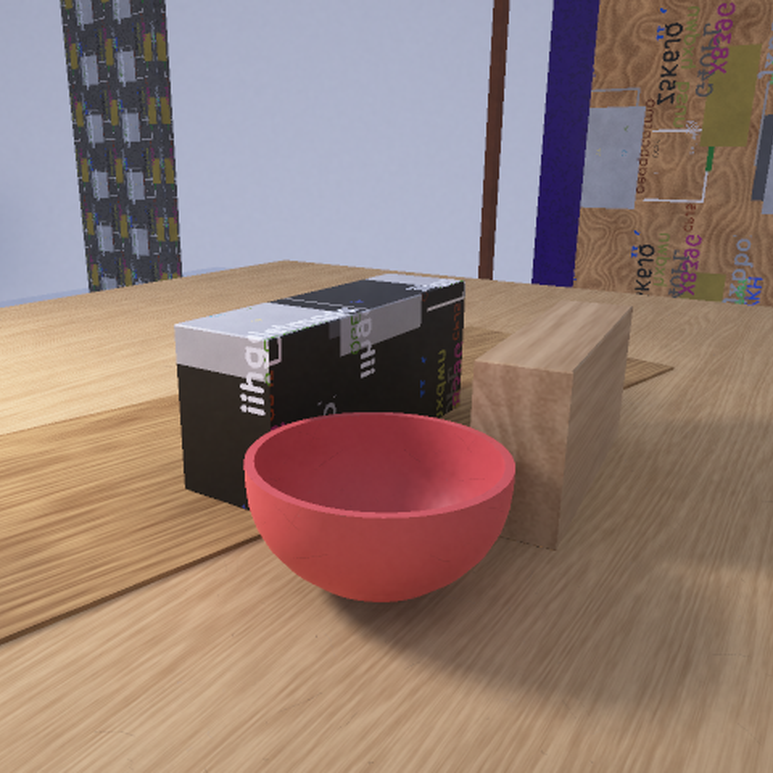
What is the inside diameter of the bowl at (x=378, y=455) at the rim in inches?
3.9
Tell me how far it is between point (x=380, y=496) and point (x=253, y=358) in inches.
3.5
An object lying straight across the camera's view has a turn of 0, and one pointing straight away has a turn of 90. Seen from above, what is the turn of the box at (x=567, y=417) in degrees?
65
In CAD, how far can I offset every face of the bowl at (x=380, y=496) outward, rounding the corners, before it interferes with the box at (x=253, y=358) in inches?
0.5
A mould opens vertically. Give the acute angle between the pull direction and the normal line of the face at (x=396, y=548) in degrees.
84
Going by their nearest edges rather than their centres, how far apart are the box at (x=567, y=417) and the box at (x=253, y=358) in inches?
2.5
